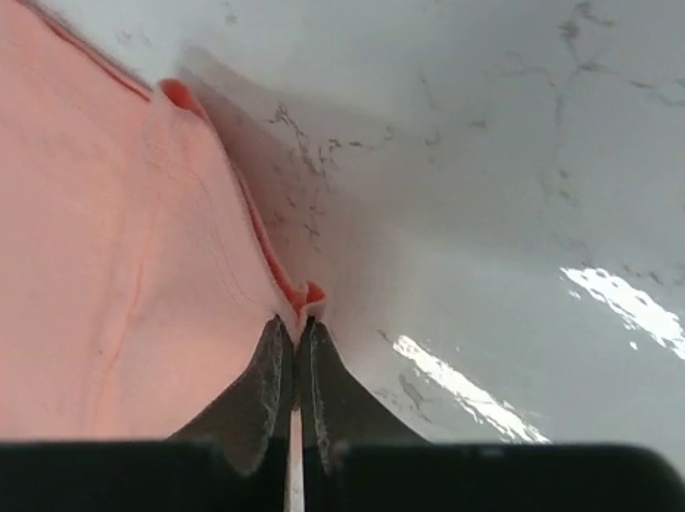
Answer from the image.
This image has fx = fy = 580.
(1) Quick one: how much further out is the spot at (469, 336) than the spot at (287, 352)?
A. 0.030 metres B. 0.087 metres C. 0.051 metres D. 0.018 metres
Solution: C. 0.051 metres
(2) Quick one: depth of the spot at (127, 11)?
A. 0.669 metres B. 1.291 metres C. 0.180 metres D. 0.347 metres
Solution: C. 0.180 metres
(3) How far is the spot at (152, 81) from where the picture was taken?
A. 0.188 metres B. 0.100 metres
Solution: A. 0.188 metres
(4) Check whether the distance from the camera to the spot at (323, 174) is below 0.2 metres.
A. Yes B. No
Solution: A. Yes
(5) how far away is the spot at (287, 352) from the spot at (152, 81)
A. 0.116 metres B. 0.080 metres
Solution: A. 0.116 metres
